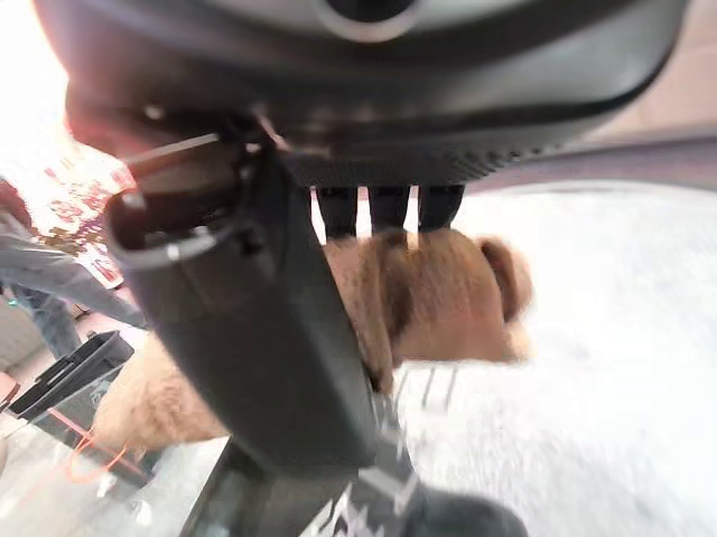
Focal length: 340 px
The real-world distance between pixel (371, 430) and pixel (320, 331) is approximately 1.7 inches.
Pixel (234, 309) has a depth from the camera of 2.6 inches.
The camera is separated from pixel (203, 322) by 2.6 inches.
Of the two, pixel (371, 430) and pixel (310, 311), the one nearest the camera is pixel (310, 311).
Along the camera's viewing axis, pixel (320, 331) is 3.2 inches out.
Looking through the camera, pixel (435, 246) is about 3.9 inches away.
